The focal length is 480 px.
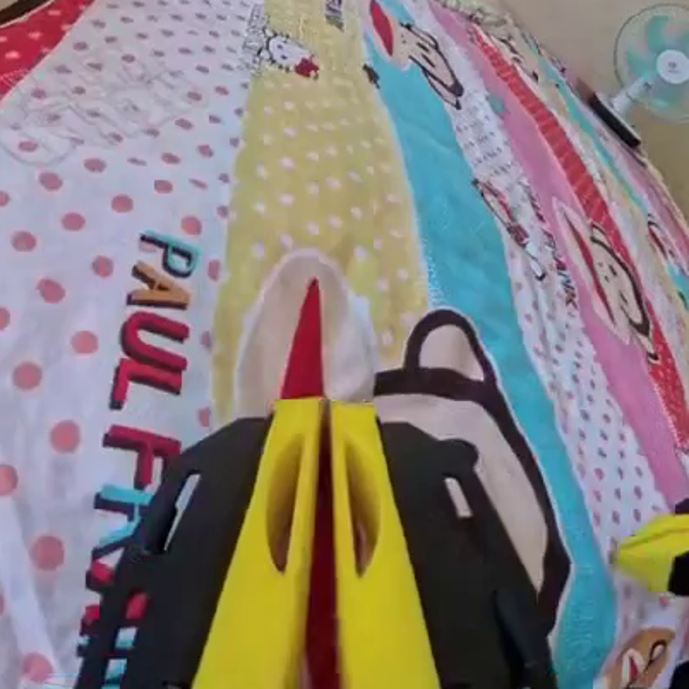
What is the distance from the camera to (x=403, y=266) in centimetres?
32.1

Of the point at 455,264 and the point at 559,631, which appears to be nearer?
the point at 559,631

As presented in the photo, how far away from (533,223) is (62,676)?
0.585 m

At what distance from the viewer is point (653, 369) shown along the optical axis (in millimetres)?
559

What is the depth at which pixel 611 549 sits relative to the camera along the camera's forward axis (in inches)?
11.64

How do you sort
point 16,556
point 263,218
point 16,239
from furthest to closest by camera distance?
point 263,218, point 16,239, point 16,556

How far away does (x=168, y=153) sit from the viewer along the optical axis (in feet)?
0.843

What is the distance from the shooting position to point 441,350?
29.8 cm

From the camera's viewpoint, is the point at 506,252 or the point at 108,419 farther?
the point at 506,252

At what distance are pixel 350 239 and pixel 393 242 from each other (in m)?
0.040

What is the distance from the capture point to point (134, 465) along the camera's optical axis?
0.520ft

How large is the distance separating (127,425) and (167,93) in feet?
0.775

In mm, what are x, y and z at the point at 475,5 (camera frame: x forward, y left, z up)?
(1156, -362, 947)

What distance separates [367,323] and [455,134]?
370 millimetres

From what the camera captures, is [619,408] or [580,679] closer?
[580,679]

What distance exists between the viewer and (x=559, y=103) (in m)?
1.162

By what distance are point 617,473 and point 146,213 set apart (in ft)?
1.278

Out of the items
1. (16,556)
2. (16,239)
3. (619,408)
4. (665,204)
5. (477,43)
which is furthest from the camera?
(665,204)

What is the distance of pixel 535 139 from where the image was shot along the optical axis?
757 mm

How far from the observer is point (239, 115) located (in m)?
0.316

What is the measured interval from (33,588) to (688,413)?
0.732 m

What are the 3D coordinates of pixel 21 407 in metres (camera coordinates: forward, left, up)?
(0.144, 0.111, -0.018)

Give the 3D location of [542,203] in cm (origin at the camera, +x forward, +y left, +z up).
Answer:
(60.0, -25.8, 19.0)
